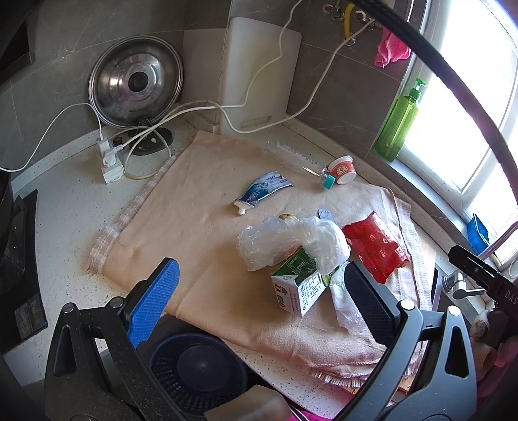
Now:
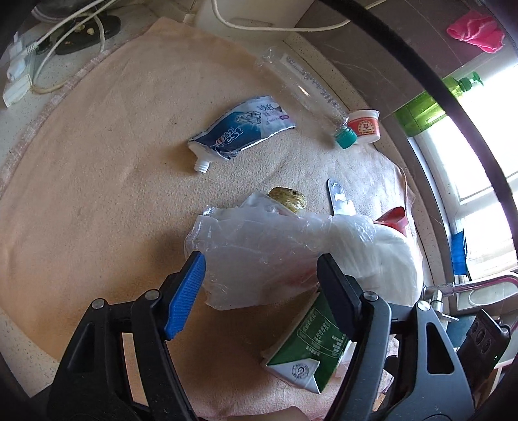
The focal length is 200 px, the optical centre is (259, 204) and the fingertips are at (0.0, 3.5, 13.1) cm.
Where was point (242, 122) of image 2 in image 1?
[258, 188]
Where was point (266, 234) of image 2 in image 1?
[272, 231]
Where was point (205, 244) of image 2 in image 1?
[245, 239]
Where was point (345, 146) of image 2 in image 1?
[328, 187]
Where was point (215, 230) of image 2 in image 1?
[249, 232]
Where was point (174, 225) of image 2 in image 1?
[231, 238]
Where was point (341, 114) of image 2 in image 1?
[321, 168]
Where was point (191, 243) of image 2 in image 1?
[239, 240]
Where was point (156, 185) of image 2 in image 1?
[221, 221]
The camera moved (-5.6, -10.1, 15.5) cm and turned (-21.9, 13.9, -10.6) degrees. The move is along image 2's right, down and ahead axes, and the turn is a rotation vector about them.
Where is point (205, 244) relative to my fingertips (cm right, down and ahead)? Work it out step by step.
Match in image 1: (245, 239)
Lens distortion: small
Corrected for the turn = (245, 239) rotated by (21.9, -13.9, 10.6) degrees = (194, 153)
Parallax in y = 153 - 244 = -91 px
Pixels from centre = 153 - 204 = -51 px
Depth = (focal length * move down - pixels from centre * move ahead) / parallax = (200 * (-10.1) - (-51) * 15.5) / (-91) = (-2020 - (-790.5)) / (-91) = -1229.5 / (-91) = 13.5 cm
Right of the camera ≈ -3.8 cm
Down from the camera ≈ 2.7 cm
Offset = (right, down, depth) - fingertips = (-3.8, 2.7, 13.5) - (0.0, 3.5, 13.1) = (-3.8, -0.8, 0.4) cm
Between the fingers? maybe
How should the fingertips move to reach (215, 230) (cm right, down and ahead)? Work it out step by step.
Match in image 1: (249, 232)
Lens distortion: small
Corrected for the turn = (249, 232) rotated by (21.9, -13.9, 10.6) degrees = (200, 147)
Parallax in y = 147 - 230 = -83 px
Pixels from centre = 147 - 204 = -57 px
Depth = (focal length * move down - pixels from centre * move ahead) / parallax = (200 * (-10.1) - (-57) * 15.5) / (-83) = (-2020 - (-883.5)) / (-83) = -1136.5 / (-83) = 13.7 cm
Right of the camera = (x - centre x) * depth / focal length = (215 - 259) * 13.7 / 200 = -3.0 cm
Down from the camera = (y - centre y) * depth / focal length = (230 - 204) * 13.7 / 200 = 1.8 cm
Offset = (right, down, depth) - fingertips = (-3.0, 1.8, 13.7) - (0.0, 3.5, 13.1) = (-3.0, -1.7, 0.6) cm
Between the fingers? maybe
